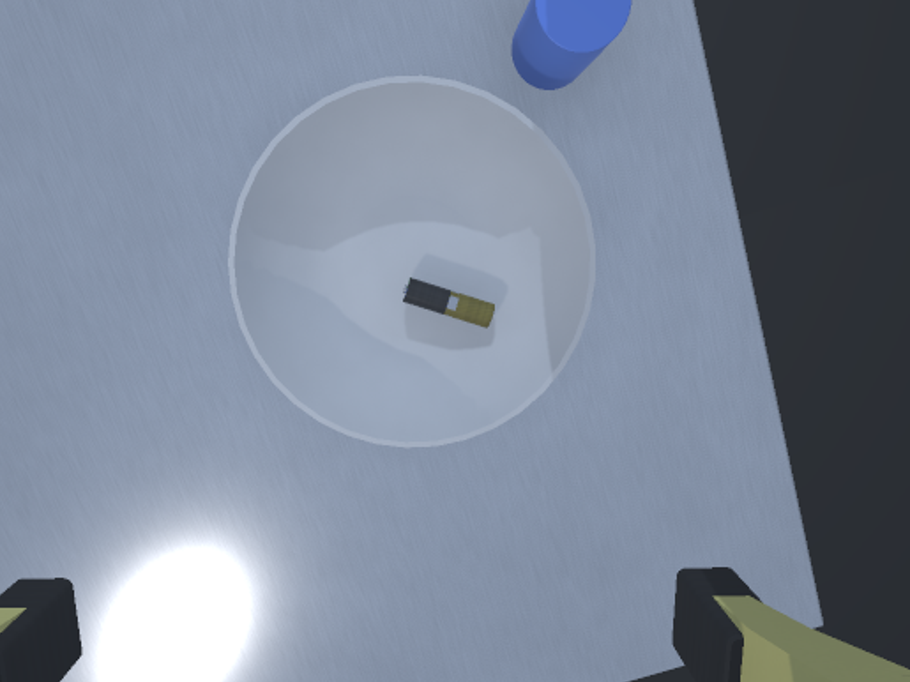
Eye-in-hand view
Taken left-right from the claw, the surface at (99, 513) is located 7.5 inches left.
Compared with the fingertips, the battery at (449, 303) sits off to the side by 0.9 inches right.
Lining up the fingers on the cylinder at (571, 18) means moving them 2.9 inches right and 6.3 inches up.
Measured from the camera, the cylinder at (571, 18) is 10.9 inches away.
Straight-line range from the fingertips to the surface at (442, 281): 10.5 inches.
The gripper, to aim squarely at the battery at (449, 303), must move in the image up.
From the end effector fingertips to the bowl at (394, 221) it is 10.7 inches.
